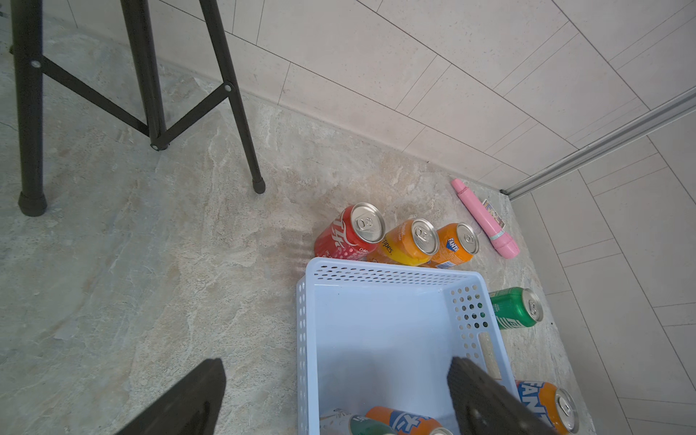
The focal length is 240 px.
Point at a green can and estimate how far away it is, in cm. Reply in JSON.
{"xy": [516, 302], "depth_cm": 40.5}
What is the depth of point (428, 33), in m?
0.404
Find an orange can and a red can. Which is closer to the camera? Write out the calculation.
Orange can: pixel (409, 245), depth ≈ 33.8 cm
Red can: pixel (353, 234), depth ≈ 29.8 cm
Depths: 29.8 < 33.8
Answer: red can
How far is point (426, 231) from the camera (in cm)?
35.2
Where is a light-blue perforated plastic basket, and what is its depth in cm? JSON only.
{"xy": [388, 320], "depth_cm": 39.6}
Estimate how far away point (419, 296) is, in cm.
44.6
